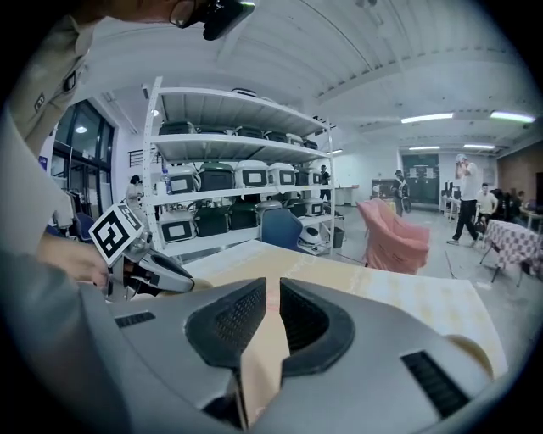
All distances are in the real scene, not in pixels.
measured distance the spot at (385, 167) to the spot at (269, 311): 5.4 m
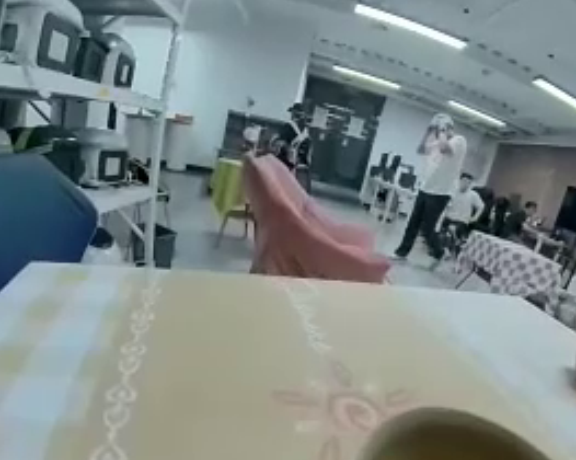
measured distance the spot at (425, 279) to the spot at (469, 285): 0.5 m
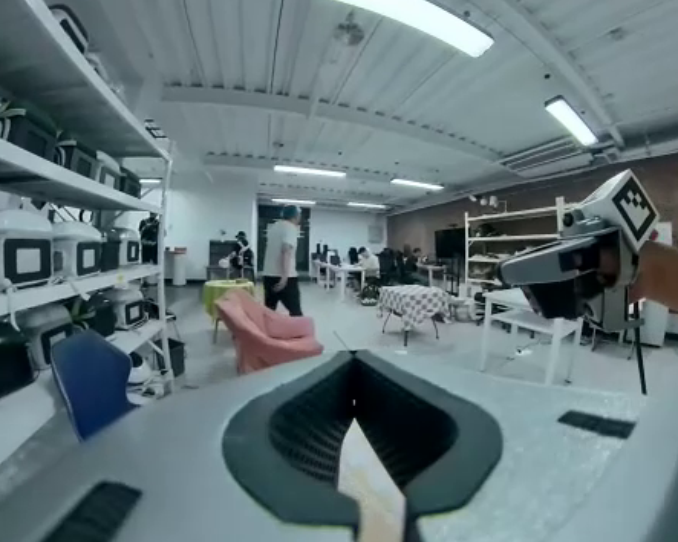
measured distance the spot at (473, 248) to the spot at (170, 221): 6.6 m
